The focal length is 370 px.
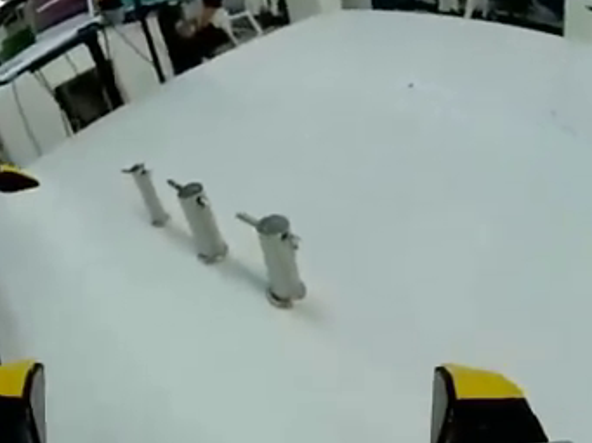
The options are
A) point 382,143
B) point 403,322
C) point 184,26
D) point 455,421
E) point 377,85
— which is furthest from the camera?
point 184,26

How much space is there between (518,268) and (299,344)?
0.17 m

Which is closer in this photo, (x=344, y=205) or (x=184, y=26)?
(x=344, y=205)

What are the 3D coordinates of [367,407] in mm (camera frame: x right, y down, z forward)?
(44, 103, 186)

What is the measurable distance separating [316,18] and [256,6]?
2095 mm

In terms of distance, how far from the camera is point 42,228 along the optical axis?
0.36 meters

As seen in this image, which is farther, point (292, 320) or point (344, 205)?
point (344, 205)

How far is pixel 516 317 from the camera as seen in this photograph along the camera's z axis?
0.692ft

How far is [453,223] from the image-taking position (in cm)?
28.6

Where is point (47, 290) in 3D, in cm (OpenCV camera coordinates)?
(-22.3, 6.7, 27.8)

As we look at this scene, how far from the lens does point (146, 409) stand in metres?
0.19

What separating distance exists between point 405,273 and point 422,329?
47 mm

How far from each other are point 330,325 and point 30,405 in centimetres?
18.8

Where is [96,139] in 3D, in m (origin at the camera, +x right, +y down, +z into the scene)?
(-0.321, -0.134, 0.527)

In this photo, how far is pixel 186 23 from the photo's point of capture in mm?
2069

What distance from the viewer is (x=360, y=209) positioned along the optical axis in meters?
0.31

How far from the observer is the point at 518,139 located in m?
0.36

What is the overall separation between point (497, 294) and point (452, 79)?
15.78 inches

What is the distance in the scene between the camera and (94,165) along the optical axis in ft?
1.50

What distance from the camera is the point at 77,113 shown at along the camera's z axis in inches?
82.18

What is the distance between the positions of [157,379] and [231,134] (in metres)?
0.33

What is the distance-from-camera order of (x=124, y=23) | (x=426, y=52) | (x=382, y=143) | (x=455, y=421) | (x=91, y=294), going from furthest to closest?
(x=124, y=23) → (x=426, y=52) → (x=382, y=143) → (x=91, y=294) → (x=455, y=421)

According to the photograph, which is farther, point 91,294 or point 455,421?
point 91,294
